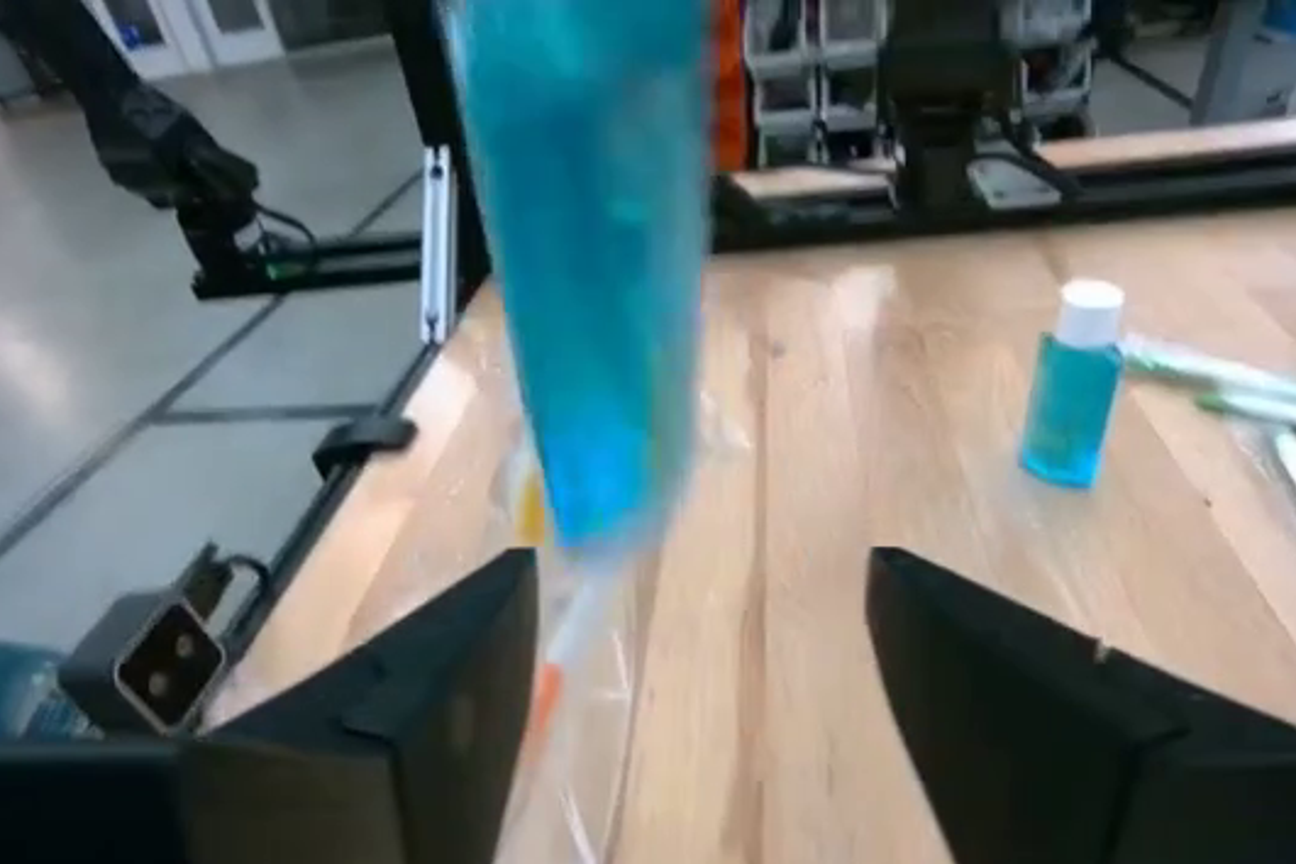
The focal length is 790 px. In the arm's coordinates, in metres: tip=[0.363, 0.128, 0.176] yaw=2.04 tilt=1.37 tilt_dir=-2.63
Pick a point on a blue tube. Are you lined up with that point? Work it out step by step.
Blue tube: pixel (582, 69)
Spot straight below the gripper: (700, 578)
Offset right in the image ≈ -0.001 m
Offset up in the image ≈ -0.009 m (measured in the arm's xy plane; from this camera angle, the point appears above the landing spot)
Image right, in the arm's axes = (cos(yaw), sin(yaw)) = (cos(2.04), sin(2.04)) = (-0.452, 0.892)
Image up, in the arm's axes = (-sin(yaw), cos(yaw)) = (-0.892, -0.452)
Move = offset right × image right + offset up × image up = -0.001 × (-0.452, 0.892) + (-0.009) × (-0.892, -0.452) = (0.008, 0.003) m
New position = tip + move = (0.363, 0.128) + (0.008, 0.003) = (0.371, 0.131) m
Length of the move = √(0.008² + 0.003²) = 0.009 m
Lined up (within 0.02 m)? 0.009 < 0.02, so yes
